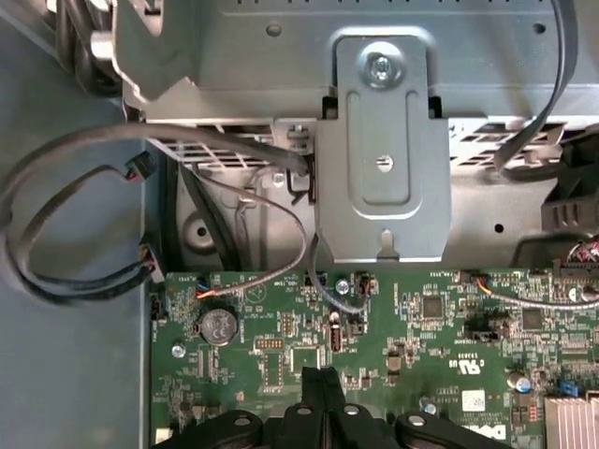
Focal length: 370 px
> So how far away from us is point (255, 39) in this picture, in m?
approximately 0.138 metres
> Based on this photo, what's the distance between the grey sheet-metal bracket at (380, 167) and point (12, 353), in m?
approximately 0.134 metres
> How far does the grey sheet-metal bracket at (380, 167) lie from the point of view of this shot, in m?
approximately 0.134 metres
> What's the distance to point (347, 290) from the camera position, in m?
approximately 0.212 metres
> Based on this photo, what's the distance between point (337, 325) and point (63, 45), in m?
approximately 0.170 metres
